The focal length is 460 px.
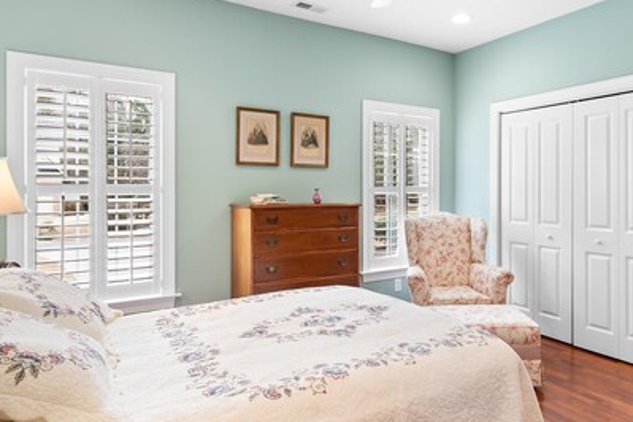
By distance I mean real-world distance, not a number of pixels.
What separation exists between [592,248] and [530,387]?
2283 millimetres

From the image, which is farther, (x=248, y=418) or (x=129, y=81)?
(x=129, y=81)

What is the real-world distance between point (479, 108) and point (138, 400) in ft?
13.4

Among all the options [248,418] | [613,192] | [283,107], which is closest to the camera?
[248,418]

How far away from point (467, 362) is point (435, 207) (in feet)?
10.9

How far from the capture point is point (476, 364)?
1605mm

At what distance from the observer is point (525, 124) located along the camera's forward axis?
4004mm

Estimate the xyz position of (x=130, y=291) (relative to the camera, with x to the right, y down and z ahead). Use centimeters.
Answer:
(-128, 56, 353)

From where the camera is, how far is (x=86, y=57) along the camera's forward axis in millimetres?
3355

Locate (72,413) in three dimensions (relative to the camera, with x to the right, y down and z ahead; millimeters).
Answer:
(-550, 466, 1180)

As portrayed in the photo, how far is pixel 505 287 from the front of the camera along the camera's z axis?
141 inches

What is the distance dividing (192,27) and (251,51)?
0.46 m

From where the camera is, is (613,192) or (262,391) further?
(613,192)

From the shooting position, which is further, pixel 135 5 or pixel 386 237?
pixel 386 237

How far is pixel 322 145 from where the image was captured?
4.16 m

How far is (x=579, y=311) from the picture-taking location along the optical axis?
3552mm

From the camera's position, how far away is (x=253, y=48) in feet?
12.7

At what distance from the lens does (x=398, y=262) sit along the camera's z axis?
4.56 metres

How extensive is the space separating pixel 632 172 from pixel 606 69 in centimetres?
84

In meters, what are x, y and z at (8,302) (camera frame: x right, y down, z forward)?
(-0.96, 0.29, 1.66)

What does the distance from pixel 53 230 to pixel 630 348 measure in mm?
4141

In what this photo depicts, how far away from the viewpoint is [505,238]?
4254 millimetres

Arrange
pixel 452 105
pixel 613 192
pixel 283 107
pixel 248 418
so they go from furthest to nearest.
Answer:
pixel 452 105 → pixel 283 107 → pixel 613 192 → pixel 248 418
